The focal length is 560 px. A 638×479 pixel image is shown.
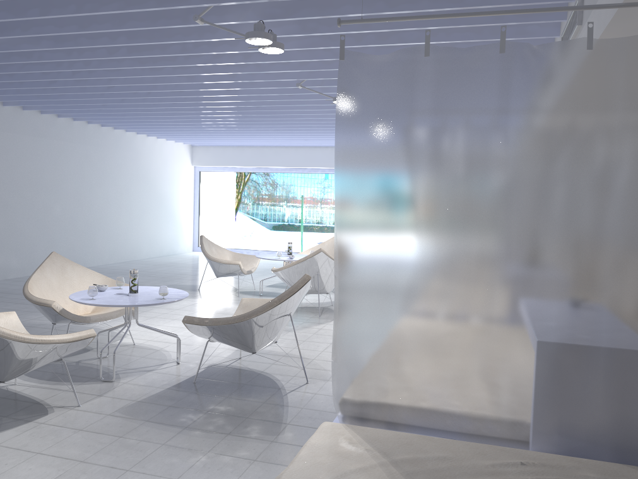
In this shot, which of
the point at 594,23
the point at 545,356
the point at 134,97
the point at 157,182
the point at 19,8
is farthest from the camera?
the point at 157,182

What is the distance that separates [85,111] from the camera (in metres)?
8.30

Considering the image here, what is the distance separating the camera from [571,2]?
3237 millimetres

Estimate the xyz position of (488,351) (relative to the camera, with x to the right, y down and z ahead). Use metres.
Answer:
(0.65, 0.43, 2.15)

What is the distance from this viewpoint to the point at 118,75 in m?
5.69

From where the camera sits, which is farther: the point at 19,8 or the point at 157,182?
the point at 157,182

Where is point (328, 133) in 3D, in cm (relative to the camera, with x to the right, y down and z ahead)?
(17, -185, 979)

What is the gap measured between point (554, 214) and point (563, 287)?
269 mm

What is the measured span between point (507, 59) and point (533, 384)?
121cm

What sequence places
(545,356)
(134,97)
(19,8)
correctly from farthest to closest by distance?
(134,97) > (19,8) > (545,356)

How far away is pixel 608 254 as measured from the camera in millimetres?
2012

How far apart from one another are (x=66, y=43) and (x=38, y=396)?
112 inches

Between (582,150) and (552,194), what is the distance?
7.2 inches

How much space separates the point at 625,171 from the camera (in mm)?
1971

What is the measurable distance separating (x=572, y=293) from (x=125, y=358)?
3.41 m

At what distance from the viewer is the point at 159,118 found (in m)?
8.75

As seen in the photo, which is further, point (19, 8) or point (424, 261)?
point (19, 8)

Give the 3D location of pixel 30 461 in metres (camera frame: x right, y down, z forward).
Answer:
(-1.34, 1.03, 2.61)

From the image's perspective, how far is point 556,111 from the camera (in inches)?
78.9

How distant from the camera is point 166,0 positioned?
356 cm

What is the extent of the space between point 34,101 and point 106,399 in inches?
227

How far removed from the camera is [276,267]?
1060 centimetres

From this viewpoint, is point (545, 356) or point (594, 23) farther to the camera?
point (594, 23)
